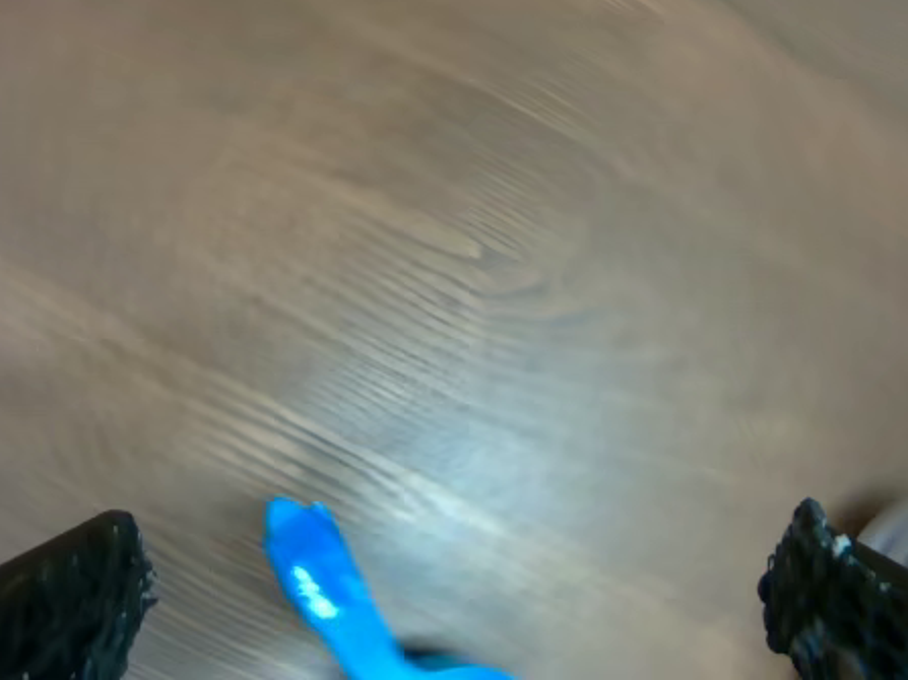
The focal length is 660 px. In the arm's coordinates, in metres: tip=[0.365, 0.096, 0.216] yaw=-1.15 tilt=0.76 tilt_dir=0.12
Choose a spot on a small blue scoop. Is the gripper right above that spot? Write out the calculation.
Small blue scoop: at (313, 565)
Where the gripper would land: (338, 510)
Error right in the image: about -0.012 m
Error up in the image: about -0.020 m
Image right, in the arm's axes = (cos(yaw), sin(yaw)) = (cos(-1.15), sin(-1.15)) = (0.408, -0.913)
Image up, in the arm's axes = (-sin(yaw), cos(yaw)) = (0.913, 0.408)
Move = error right * image right + error up * image up = -0.012 * (0.408, -0.913) + (-0.020) * (0.913, 0.408) = (-0.023, 0.003) m
New position = tip + move = (0.365, 0.096) + (-0.023, 0.003) = (0.342, 0.099) m
Distance to move = sqrt((-0.023)^2 + 0.003^2) = 0.023 m
Lined up (within 0.02 m)? 0.023 >= 0.02, so no
